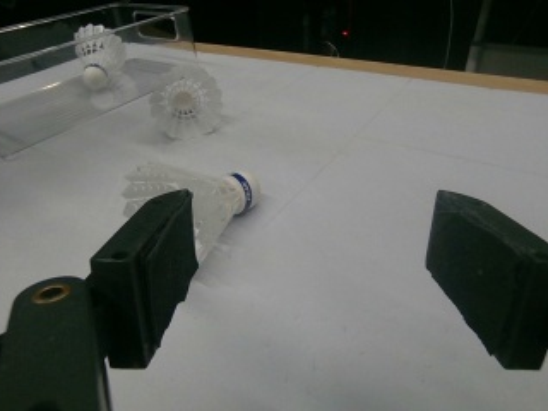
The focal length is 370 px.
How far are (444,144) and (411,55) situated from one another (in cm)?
135.9

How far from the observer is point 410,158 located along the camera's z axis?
0.276m

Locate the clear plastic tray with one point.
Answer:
[48,84]

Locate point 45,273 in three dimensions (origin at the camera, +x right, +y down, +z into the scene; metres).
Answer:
(-0.131, 0.039, 0.215)

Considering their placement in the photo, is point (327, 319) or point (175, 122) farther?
point (175, 122)

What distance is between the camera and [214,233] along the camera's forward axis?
0.660 feet

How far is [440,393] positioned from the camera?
142mm

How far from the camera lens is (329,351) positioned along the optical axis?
16.1 centimetres

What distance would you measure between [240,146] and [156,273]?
0.248 meters

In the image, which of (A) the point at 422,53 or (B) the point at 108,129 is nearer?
(B) the point at 108,129

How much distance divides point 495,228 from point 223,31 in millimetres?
1777

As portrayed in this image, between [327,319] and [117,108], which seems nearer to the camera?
[327,319]

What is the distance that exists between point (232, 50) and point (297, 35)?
109.2 centimetres

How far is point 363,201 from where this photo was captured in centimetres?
24.1

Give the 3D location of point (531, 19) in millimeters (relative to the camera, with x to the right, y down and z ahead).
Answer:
(859, -620, 1212)

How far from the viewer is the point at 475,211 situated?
0.284 feet

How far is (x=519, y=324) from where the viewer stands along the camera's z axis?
0.071 metres

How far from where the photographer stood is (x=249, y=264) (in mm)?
206
